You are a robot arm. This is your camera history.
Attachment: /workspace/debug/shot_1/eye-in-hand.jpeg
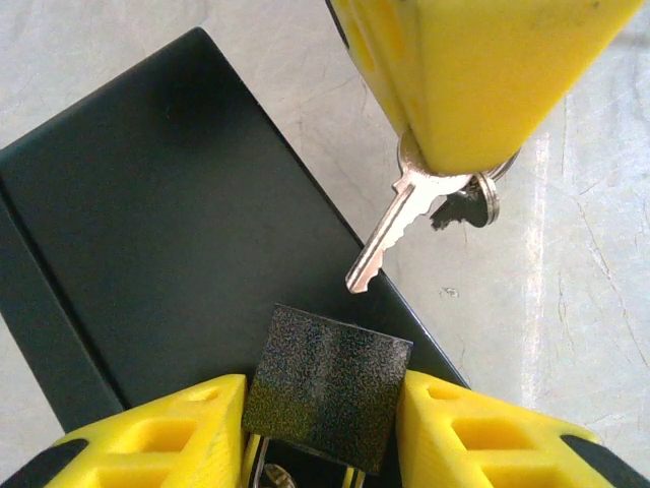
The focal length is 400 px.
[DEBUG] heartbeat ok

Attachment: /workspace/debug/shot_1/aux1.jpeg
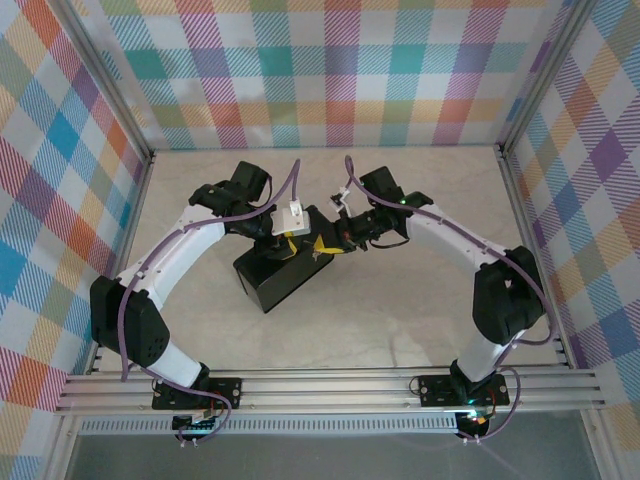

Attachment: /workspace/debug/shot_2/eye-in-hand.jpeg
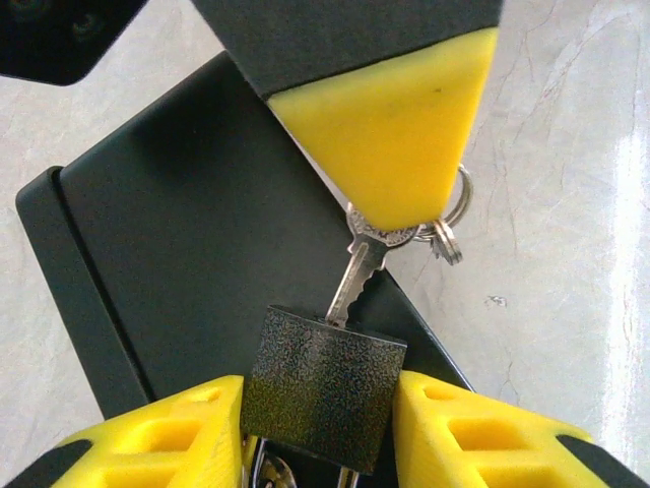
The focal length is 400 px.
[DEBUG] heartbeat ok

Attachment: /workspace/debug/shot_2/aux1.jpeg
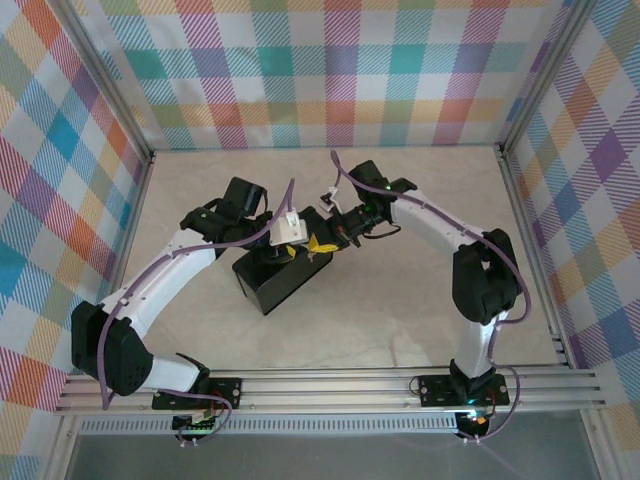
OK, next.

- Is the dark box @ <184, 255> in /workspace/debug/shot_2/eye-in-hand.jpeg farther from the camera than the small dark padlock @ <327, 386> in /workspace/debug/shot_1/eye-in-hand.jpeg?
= Yes.
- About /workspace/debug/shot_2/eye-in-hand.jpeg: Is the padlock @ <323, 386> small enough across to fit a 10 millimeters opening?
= No.
